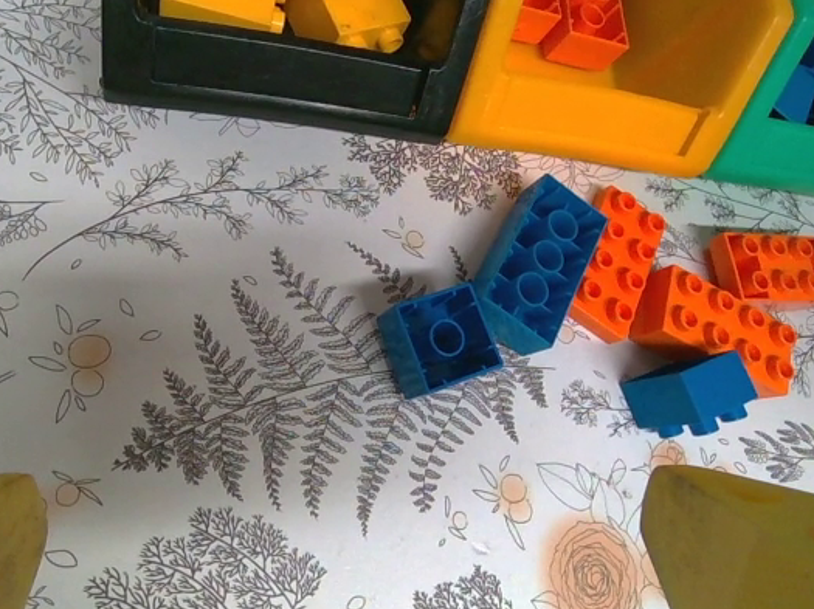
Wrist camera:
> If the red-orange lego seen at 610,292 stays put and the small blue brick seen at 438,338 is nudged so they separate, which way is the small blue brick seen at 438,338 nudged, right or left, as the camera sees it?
left
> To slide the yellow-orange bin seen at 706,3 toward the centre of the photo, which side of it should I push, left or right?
right
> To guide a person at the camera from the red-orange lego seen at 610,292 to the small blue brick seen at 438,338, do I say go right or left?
left
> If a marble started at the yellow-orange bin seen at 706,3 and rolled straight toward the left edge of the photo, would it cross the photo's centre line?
yes
